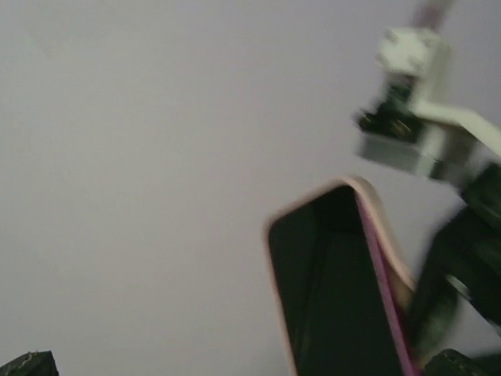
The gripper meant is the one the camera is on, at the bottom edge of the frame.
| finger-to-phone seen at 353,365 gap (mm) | 113 |
